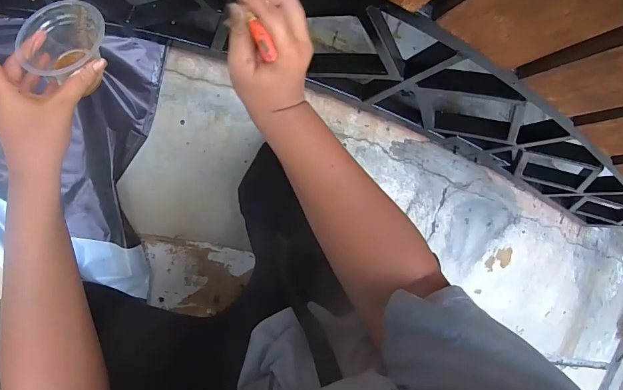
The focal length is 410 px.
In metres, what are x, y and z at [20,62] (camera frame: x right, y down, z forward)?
(-0.264, -0.136, 0.301)

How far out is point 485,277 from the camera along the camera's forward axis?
41.92 inches

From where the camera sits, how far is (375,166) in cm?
89.3

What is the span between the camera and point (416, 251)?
39.3 cm

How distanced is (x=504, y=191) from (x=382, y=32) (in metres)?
0.689

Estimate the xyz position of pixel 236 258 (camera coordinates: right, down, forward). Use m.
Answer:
(-0.149, 0.127, 0.806)

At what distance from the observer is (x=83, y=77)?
32.3 cm

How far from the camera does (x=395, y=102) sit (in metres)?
0.863

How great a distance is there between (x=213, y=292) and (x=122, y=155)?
32.9cm

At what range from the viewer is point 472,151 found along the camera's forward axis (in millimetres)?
893

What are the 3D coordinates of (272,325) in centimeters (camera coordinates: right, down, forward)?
(-4.3, 15.5, 47.3)

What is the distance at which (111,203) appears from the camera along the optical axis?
674 millimetres

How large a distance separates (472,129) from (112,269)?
30.10 inches

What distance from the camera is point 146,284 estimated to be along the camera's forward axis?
736mm

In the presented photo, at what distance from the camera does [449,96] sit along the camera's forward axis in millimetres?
970
